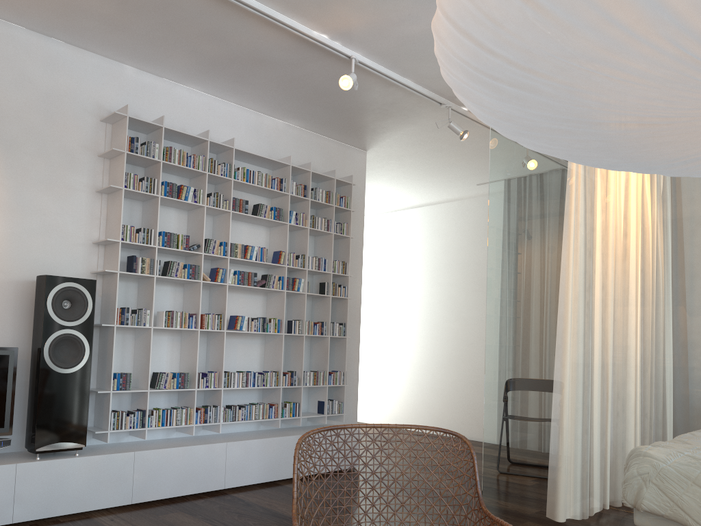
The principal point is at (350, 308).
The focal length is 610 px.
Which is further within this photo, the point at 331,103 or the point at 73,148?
the point at 331,103

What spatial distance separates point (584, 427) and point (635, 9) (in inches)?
79.1

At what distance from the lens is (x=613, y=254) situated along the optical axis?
250cm

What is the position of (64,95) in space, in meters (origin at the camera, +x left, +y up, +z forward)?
(1.75, 1.30, 3.69)

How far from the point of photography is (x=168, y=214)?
4.17 metres

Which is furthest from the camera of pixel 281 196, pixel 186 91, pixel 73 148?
pixel 281 196

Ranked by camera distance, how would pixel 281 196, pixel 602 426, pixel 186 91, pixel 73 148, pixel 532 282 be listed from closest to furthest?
1. pixel 602 426
2. pixel 532 282
3. pixel 73 148
4. pixel 186 91
5. pixel 281 196

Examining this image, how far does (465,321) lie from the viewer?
6.94 meters

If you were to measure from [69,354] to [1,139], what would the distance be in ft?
4.22

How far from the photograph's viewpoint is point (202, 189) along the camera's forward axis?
13.6 ft

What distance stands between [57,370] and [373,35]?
2593 millimetres

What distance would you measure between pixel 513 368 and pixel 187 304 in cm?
236

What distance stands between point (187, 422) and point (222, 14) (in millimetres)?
2492

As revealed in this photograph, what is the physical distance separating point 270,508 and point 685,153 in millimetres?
3076

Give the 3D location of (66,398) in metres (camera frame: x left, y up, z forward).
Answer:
(1.58, -0.50, 3.36)

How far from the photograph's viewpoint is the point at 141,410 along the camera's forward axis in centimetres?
381

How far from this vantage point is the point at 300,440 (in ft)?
6.90

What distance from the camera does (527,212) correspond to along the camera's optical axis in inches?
110

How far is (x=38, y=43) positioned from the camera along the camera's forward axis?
142 inches

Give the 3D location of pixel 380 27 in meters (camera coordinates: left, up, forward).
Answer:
(-0.17, 1.57, 3.39)

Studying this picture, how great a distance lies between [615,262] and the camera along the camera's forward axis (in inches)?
98.2

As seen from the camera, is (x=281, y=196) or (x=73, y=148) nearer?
(x=73, y=148)

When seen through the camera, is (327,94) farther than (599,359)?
Yes
